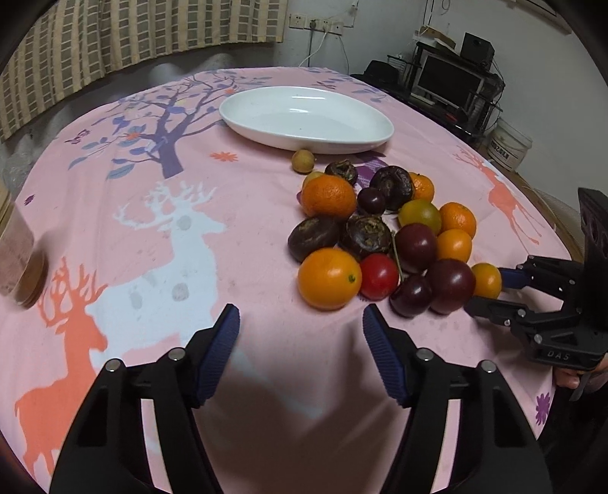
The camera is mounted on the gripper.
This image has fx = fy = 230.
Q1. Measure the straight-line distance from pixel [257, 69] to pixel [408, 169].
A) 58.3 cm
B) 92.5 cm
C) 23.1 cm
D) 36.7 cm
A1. A) 58.3 cm

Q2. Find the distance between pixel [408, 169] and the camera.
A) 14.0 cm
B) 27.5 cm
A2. B) 27.5 cm

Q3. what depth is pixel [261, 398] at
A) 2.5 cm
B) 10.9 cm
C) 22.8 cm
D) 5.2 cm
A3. B) 10.9 cm

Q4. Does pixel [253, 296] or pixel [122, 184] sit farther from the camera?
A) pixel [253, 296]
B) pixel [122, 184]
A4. B) pixel [122, 184]

